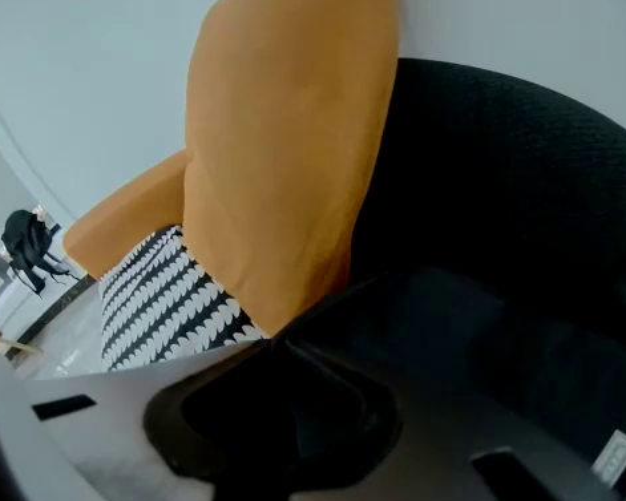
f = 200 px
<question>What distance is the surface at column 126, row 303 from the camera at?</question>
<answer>I'd say 322mm.</answer>
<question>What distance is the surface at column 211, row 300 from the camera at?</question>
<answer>I'd say 315mm.</answer>
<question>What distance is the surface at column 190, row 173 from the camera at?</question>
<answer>I'd say 271mm.</answer>
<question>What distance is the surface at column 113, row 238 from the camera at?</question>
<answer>I'd say 353mm.</answer>
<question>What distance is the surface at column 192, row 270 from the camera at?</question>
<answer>I'd say 358mm.</answer>
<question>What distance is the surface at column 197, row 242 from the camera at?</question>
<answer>I'd say 308mm.</answer>
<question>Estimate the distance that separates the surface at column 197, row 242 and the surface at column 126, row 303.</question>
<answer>It's about 245mm.</answer>
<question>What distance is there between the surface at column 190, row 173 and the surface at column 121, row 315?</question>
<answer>350mm or so.</answer>
